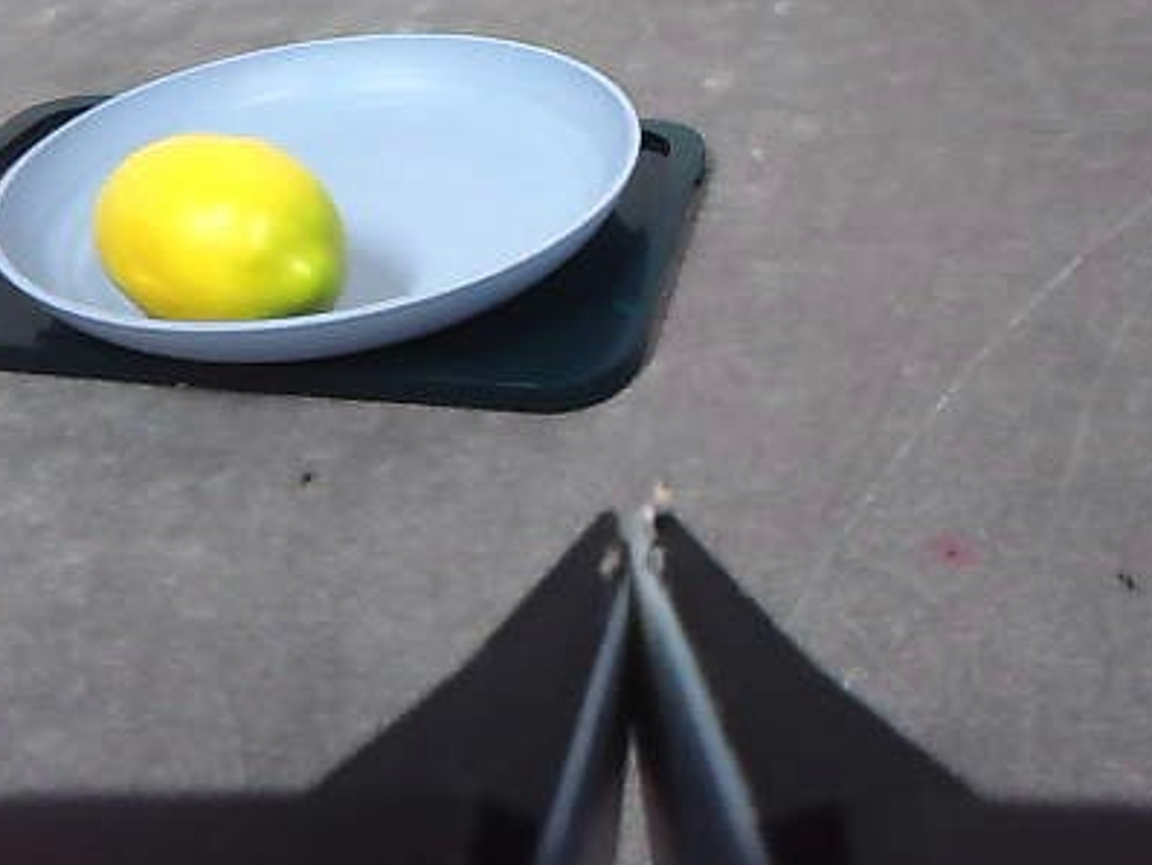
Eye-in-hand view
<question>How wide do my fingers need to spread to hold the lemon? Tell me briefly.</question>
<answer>Looks like 6.5 cm.</answer>
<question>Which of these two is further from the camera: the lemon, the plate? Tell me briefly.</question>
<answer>The plate.</answer>
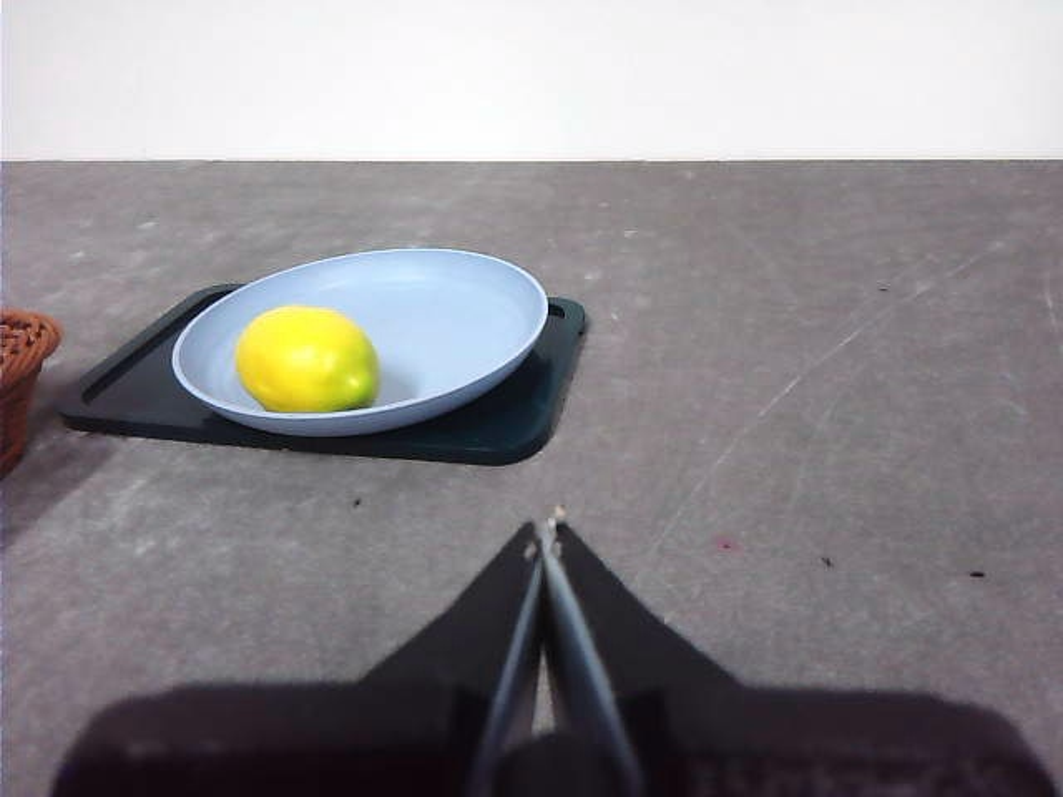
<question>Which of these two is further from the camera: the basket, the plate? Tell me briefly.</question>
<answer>The plate.</answer>
